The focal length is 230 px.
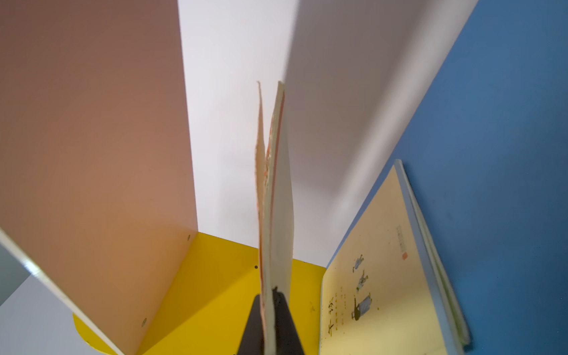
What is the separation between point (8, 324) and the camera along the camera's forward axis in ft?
1.712

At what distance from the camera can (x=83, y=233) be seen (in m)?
0.157

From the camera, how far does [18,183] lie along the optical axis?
10.8 cm

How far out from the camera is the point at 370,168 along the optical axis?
1.607 ft

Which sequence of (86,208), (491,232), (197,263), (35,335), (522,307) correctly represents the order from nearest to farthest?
(522,307) → (491,232) → (86,208) → (197,263) → (35,335)

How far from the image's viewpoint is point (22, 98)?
10.2cm

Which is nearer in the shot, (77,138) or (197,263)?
(77,138)

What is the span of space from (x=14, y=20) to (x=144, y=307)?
11.61 inches

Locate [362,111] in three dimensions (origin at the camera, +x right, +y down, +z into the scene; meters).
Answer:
(0.142, -0.113, 0.427)

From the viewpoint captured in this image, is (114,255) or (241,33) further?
(241,33)

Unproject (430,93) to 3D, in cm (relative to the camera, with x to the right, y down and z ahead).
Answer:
(13.1, -7.1, 21.4)

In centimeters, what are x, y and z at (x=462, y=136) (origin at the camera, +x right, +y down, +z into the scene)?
(12.2, -2.7, 16.6)

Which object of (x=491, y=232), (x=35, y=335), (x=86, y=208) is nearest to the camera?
(x=491, y=232)

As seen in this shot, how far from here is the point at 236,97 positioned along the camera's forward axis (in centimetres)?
45.0

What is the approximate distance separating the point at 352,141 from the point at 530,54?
33.3cm

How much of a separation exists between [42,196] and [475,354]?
25.1 cm

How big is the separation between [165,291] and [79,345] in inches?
17.55

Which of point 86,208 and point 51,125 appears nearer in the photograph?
point 51,125

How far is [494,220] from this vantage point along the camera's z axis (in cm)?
13.0

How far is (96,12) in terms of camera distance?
132mm

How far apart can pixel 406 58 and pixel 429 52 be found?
0.101 ft

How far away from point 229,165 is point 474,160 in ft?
1.556

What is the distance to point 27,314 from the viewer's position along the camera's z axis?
54.3 centimetres
